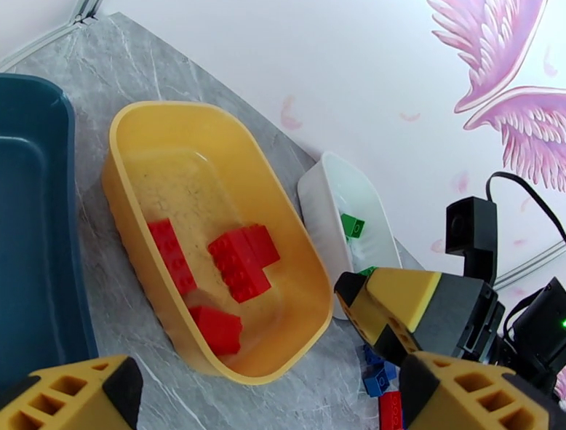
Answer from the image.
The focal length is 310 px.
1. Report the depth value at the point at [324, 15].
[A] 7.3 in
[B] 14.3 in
B
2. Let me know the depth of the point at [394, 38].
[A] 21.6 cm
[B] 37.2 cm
B
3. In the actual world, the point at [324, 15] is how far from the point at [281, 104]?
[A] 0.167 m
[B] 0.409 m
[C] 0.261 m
A
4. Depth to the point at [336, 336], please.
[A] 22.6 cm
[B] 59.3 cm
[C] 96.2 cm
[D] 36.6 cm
D
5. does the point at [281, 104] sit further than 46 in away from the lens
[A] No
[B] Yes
A
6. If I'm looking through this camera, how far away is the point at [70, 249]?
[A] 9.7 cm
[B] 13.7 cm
B
